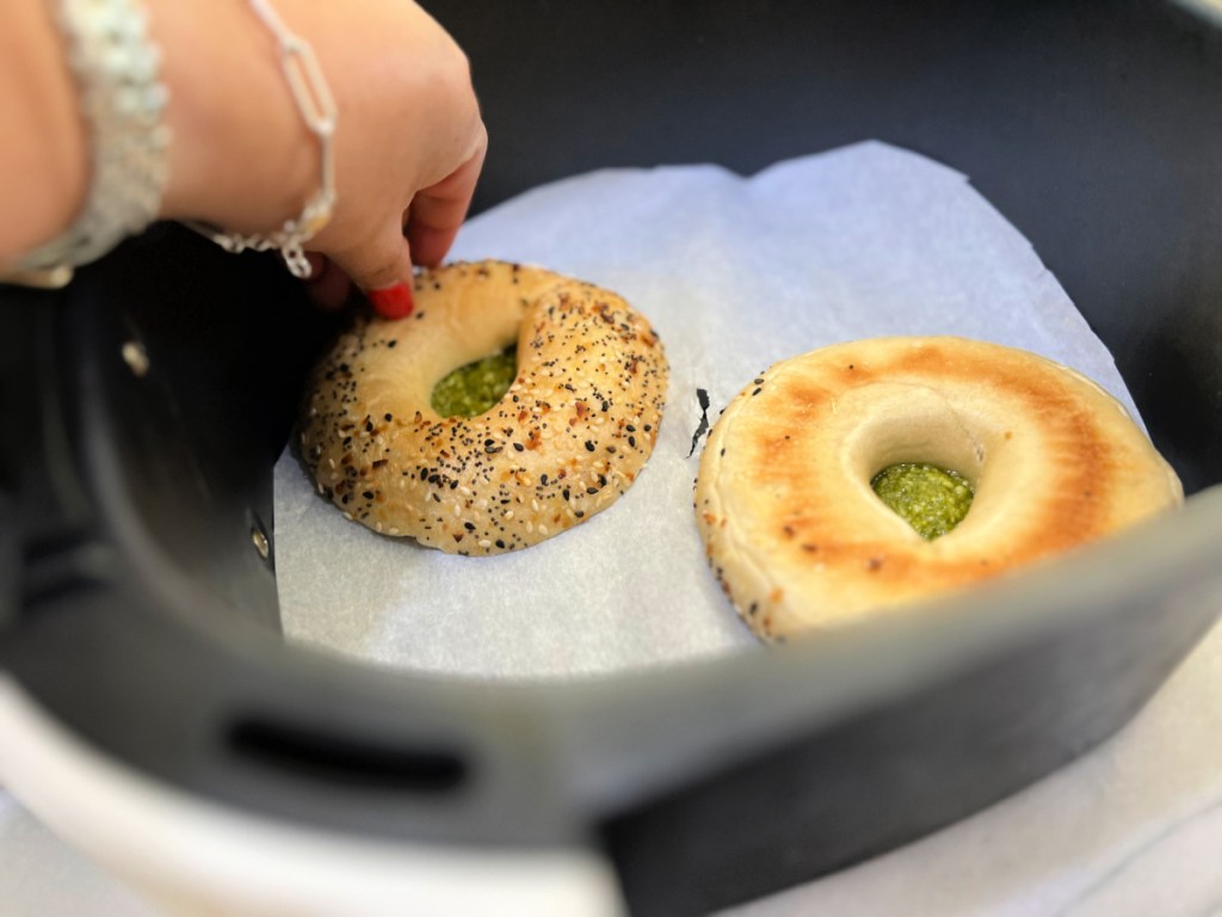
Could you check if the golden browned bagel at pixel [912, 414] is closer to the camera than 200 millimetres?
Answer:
No
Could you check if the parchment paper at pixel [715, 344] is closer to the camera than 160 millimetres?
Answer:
No
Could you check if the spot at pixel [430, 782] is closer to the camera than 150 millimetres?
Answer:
No
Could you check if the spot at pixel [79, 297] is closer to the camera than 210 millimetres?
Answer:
No
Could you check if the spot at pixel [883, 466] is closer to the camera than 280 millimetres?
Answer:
No
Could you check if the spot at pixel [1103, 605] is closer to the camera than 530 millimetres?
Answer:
Yes
